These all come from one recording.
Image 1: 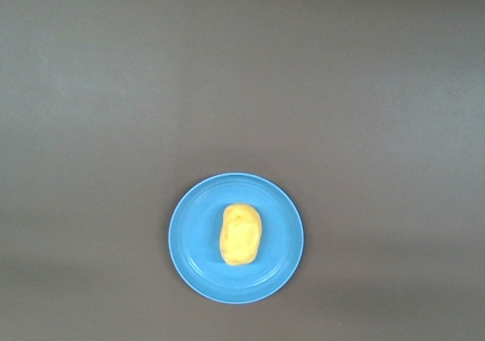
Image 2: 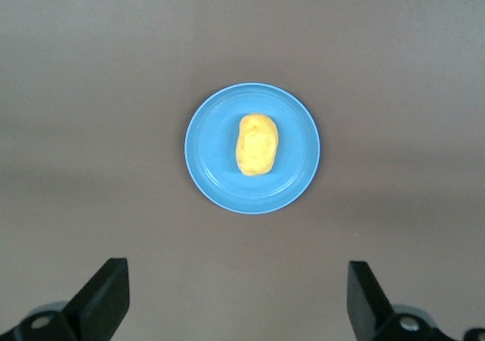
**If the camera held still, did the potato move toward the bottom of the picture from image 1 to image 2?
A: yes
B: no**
B

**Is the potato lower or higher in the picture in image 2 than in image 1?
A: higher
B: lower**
A

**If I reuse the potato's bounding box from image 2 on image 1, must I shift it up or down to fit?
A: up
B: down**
B

